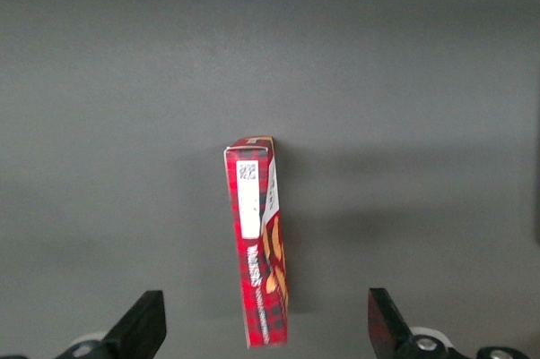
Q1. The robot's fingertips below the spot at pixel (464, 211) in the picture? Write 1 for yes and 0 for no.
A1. 1

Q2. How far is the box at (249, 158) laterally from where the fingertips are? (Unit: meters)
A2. left 0.023

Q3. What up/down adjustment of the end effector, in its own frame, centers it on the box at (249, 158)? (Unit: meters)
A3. up 0.046

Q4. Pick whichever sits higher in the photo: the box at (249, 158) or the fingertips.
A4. the box at (249, 158)

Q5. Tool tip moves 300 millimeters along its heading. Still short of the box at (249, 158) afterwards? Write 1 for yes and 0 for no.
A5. 0

